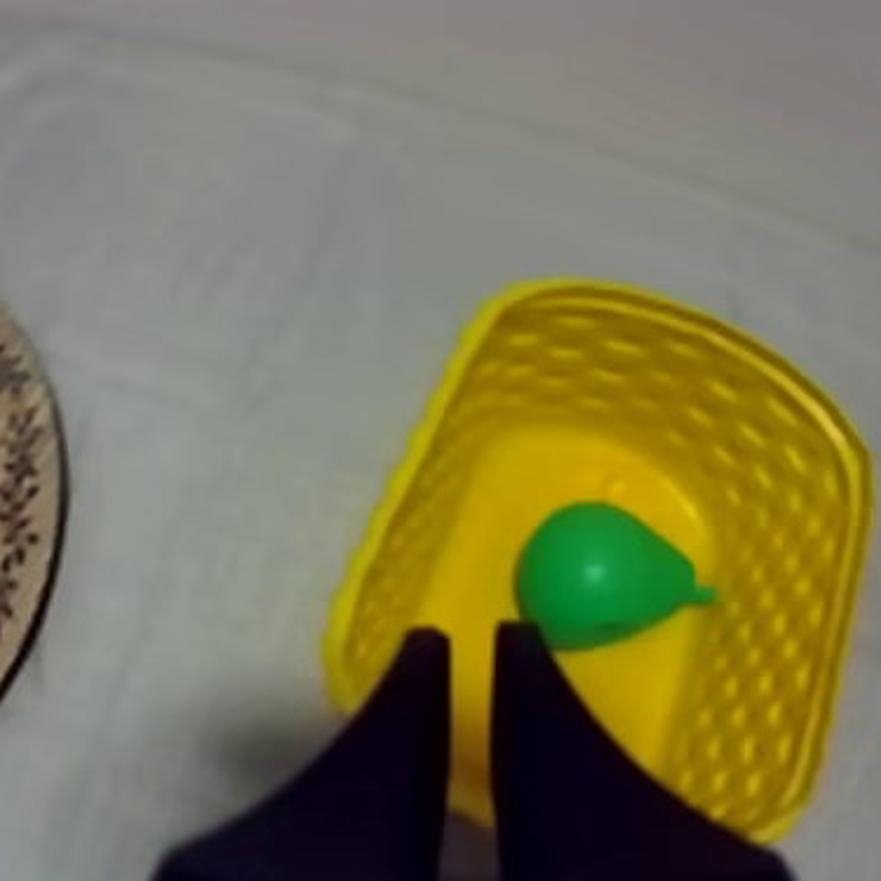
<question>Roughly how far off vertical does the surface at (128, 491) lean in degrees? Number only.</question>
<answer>90</answer>
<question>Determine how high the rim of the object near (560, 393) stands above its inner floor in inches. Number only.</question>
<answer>4.2</answer>
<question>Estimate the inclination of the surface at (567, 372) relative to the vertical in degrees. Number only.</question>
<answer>7</answer>
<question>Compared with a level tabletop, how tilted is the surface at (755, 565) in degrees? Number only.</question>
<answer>72</answer>
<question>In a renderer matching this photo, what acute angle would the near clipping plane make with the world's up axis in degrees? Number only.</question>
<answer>64</answer>
